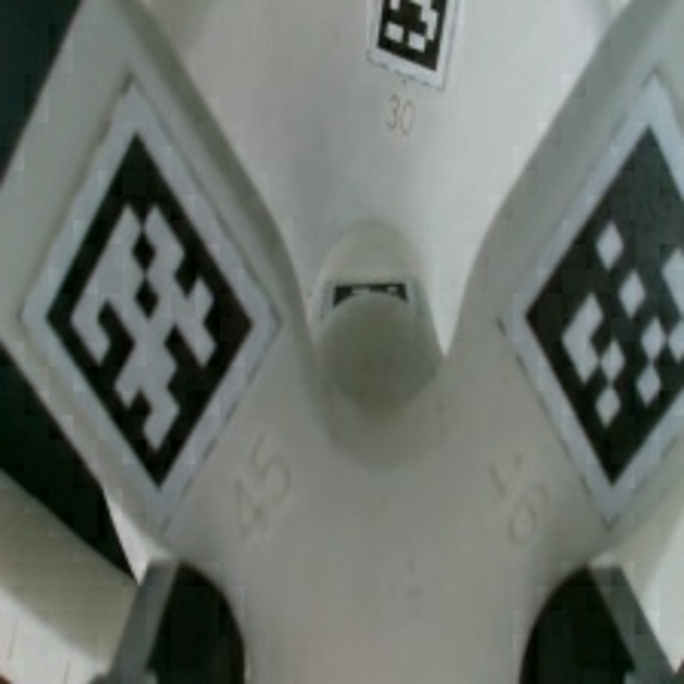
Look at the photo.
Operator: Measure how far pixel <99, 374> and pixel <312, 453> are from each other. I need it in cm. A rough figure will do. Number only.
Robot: 3
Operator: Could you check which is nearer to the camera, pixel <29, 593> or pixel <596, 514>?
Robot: pixel <596, 514>
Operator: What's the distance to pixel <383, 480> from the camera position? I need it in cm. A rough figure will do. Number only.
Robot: 7
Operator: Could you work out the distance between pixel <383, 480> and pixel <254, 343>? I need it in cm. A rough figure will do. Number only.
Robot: 2
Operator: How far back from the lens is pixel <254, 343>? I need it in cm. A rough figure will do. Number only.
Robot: 6
